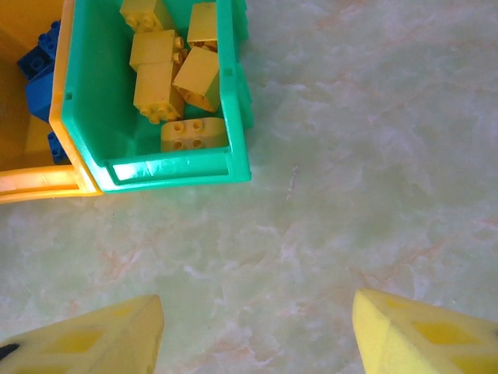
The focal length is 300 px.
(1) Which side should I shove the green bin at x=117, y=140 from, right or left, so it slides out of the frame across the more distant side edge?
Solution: left
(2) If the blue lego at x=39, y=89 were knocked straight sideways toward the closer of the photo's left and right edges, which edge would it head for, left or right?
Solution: left
